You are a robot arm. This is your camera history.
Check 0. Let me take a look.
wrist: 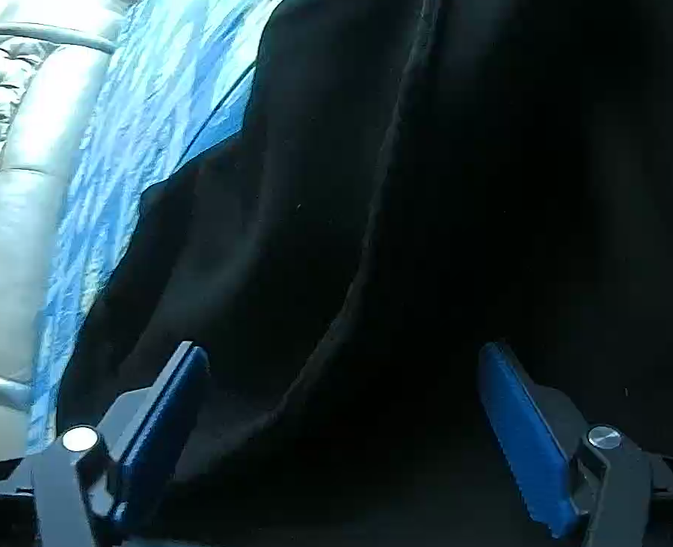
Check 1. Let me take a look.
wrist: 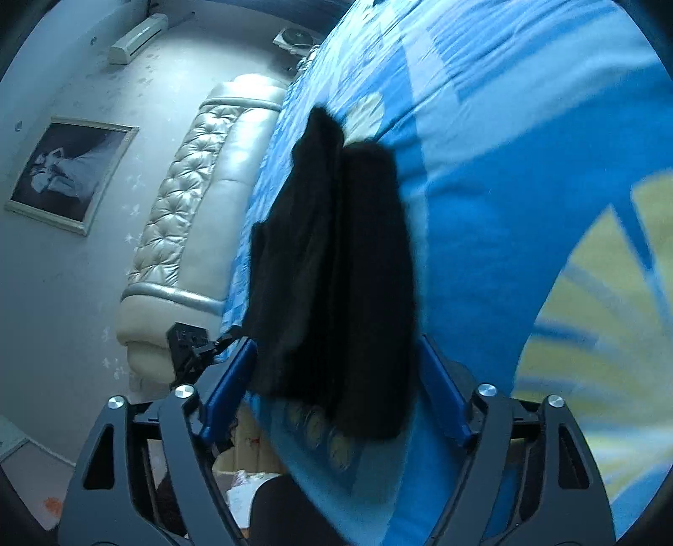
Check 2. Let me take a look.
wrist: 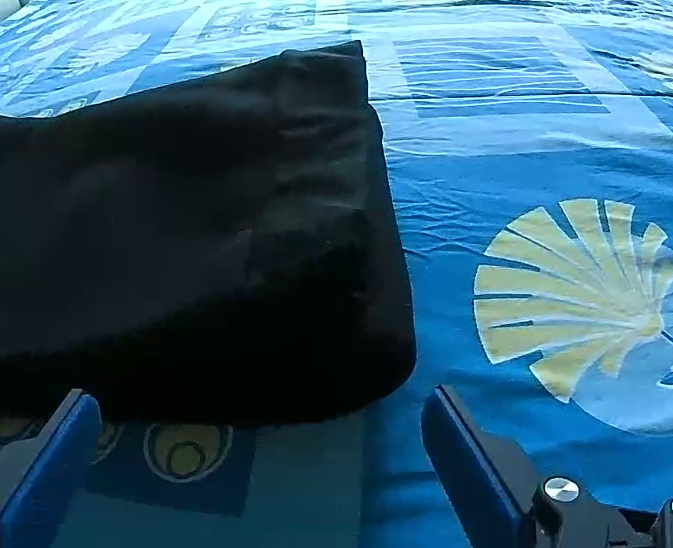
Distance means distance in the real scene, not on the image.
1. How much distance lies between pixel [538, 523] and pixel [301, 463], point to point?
Looks like 4.0in.
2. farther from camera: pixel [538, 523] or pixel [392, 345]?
Pixel [392, 345] is the more distant one.
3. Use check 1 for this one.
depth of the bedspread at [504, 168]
Roughly 3.7in.
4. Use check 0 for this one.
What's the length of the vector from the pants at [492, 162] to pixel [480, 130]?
I'd say 0.4in.
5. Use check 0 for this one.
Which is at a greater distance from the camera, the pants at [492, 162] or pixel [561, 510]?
Probably the pants at [492, 162].
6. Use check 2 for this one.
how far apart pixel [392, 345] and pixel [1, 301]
Close to 6.4in.
